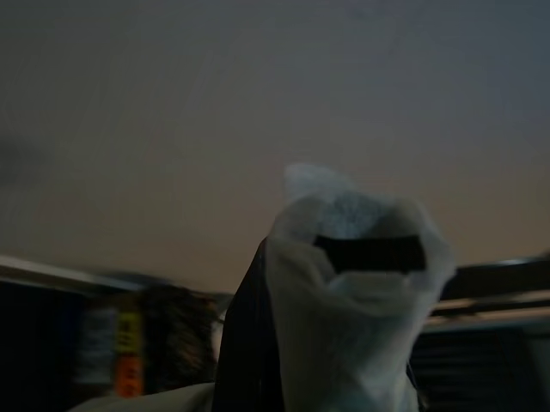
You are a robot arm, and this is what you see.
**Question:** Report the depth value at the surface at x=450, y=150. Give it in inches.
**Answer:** The camera is 11.5 in from the surface at x=450, y=150.

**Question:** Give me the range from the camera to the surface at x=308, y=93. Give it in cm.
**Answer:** About 22.1 cm from the camera.

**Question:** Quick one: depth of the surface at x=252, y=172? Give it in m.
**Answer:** Around 0.305 m.

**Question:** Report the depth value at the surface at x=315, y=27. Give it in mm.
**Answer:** The depth is 177 mm.

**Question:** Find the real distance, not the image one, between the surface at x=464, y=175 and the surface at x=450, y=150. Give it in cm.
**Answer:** That's roughly 6.0 cm.

